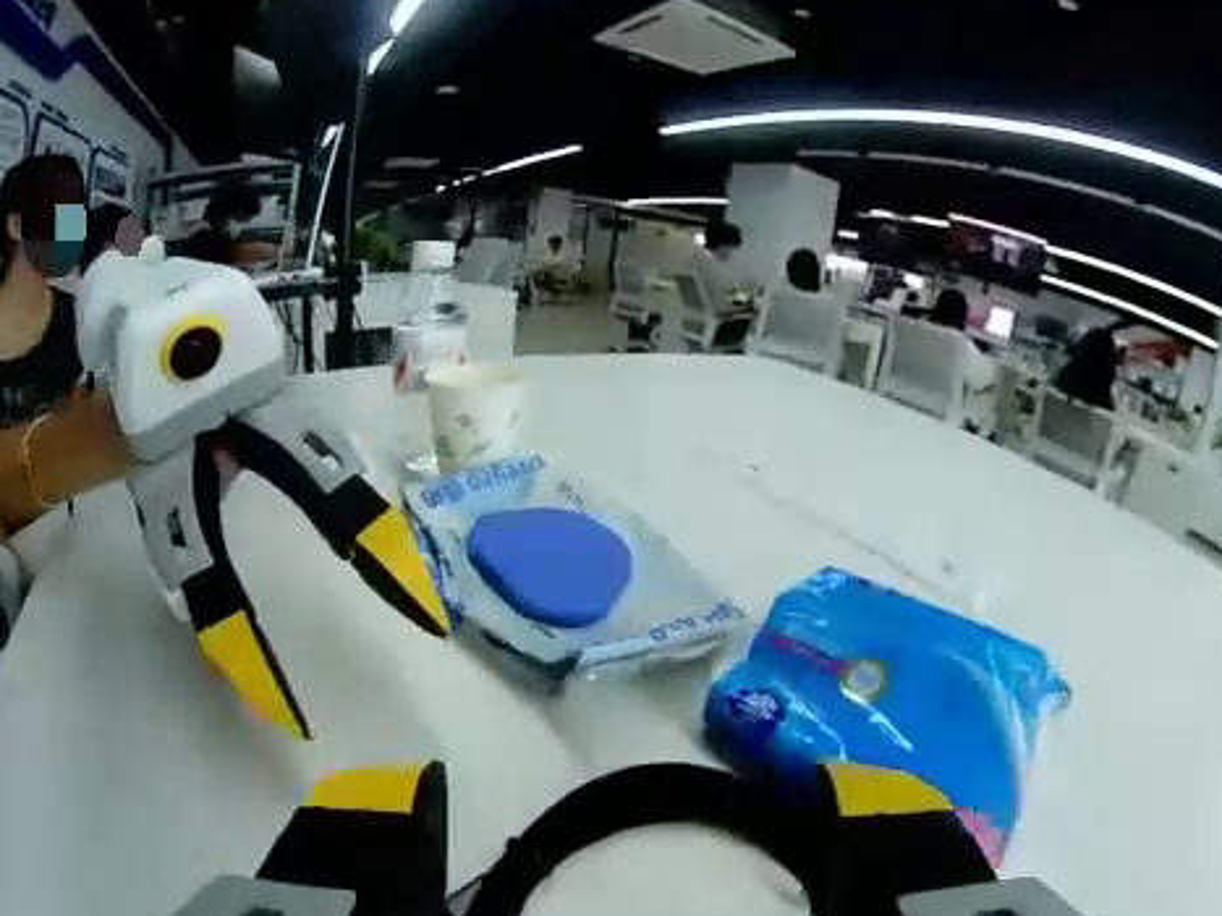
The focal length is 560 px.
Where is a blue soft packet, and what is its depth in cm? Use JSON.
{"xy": [859, 671], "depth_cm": 19.1}
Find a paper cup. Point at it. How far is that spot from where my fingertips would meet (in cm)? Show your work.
Where the fingertips would meet: at (662, 748), depth ~ 12.8 cm
Paper cup: at (474, 396), depth ~ 34.9 cm
Ahead = object depth - fingertip depth = 34.9 - 12.8 = 22.1 cm
Right of the fingertips ~ -10.3 cm
Down from the fingertips ~ -13.7 cm
Straight-line distance = sqrt(ahead**2 + right**2 + down**2) = sqrt(22.1**2 + (-10.3)**2 + (-13.7)**2) = 28.0 cm
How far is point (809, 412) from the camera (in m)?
0.737
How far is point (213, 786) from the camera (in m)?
0.151
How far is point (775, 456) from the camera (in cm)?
54.0
